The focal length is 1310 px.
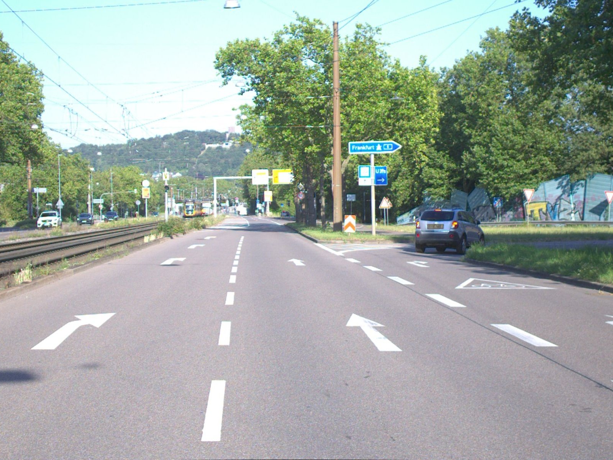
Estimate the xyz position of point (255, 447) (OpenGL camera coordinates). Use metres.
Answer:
(-0.33, -1.40, -8.49)

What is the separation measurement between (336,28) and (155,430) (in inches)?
2757

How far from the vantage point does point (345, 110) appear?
7182 centimetres

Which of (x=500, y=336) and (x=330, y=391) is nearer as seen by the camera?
(x=330, y=391)

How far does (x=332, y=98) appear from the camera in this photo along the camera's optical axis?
75.0 meters

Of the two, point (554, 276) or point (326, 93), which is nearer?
point (554, 276)

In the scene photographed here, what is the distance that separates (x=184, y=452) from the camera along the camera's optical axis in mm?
8193

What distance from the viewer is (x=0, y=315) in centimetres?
1823

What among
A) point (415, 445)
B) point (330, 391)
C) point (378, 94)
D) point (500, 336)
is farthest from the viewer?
point (378, 94)

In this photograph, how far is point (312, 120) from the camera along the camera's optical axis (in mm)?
78197

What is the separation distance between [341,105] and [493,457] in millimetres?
67340

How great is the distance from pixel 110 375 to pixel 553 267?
20070mm

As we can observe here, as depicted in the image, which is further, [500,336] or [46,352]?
[500,336]

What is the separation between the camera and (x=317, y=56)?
7877 centimetres

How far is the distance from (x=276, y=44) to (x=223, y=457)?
69.1m

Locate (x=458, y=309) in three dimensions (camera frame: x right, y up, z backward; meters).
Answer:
(2.31, -1.19, -19.98)

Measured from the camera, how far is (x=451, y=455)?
8241 mm

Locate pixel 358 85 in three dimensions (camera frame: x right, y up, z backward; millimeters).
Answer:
(3013, 8365, -76651)

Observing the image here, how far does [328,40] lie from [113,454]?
69.8 m

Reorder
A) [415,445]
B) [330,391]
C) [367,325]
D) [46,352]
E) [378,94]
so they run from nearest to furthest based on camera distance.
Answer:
[415,445] → [330,391] → [46,352] → [367,325] → [378,94]

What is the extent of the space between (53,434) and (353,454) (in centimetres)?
212

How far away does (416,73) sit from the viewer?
73.9 metres

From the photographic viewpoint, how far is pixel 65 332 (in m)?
15.8
